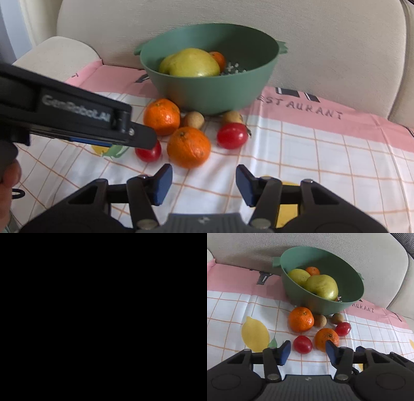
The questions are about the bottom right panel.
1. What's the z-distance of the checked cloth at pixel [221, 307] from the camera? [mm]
181
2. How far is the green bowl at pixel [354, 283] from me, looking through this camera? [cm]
27.6
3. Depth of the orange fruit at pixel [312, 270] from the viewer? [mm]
292
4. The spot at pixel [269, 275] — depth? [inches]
11.3
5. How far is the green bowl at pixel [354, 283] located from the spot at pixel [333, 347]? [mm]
220
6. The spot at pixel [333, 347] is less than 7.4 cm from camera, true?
Nope
